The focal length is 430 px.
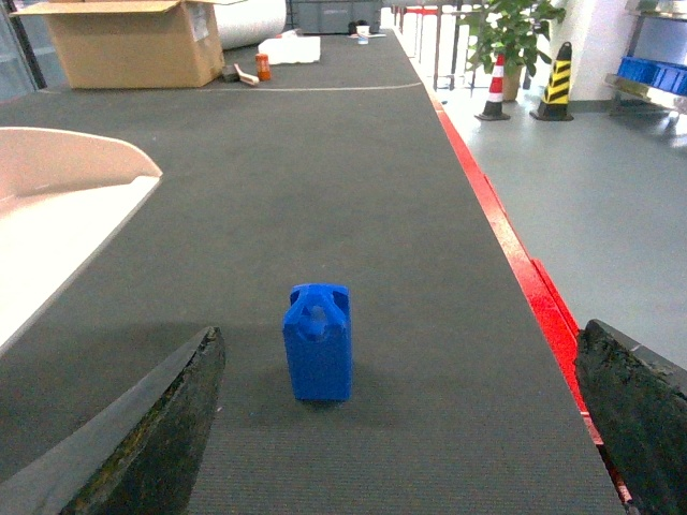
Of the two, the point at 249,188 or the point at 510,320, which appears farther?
the point at 249,188

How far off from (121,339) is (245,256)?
17.1 cm

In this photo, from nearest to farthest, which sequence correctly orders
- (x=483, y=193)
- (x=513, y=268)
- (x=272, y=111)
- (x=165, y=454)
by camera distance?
(x=165, y=454) < (x=513, y=268) < (x=483, y=193) < (x=272, y=111)

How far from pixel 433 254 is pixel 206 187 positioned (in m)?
0.412

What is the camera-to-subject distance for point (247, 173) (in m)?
0.768

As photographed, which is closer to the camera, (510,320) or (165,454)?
(165,454)

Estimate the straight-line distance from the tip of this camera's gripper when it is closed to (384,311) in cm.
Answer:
33.1

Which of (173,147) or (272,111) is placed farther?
(272,111)

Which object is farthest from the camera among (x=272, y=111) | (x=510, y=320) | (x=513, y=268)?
(x=272, y=111)

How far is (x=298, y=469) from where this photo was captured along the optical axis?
11.52 inches

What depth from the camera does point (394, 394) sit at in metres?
0.343

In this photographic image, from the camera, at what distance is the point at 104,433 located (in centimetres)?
6.8

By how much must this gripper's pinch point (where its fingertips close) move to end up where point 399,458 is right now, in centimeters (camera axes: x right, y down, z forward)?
(2.4, 11.1, 19.6)

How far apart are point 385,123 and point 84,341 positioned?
79.2cm

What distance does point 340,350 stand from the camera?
1.005 ft

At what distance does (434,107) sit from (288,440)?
98.5cm

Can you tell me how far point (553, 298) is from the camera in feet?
1.465

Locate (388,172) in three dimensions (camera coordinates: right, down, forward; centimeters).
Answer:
(6.3, -16.6, 76.0)

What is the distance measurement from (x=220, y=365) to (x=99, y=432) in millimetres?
37

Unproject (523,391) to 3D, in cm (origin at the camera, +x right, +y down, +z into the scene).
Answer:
(13.7, 10.0, 34.3)

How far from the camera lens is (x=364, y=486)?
0.282 meters

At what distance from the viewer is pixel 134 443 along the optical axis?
67mm

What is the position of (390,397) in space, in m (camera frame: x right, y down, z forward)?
(0.030, 0.104, 0.340)

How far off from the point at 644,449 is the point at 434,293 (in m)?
0.381

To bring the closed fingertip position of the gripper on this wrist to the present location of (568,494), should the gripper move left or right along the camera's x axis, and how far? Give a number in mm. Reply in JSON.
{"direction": "right", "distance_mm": 129}

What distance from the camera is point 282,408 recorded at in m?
0.333

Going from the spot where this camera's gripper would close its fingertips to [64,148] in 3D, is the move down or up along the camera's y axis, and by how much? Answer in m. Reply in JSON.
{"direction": "up", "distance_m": 0.115}
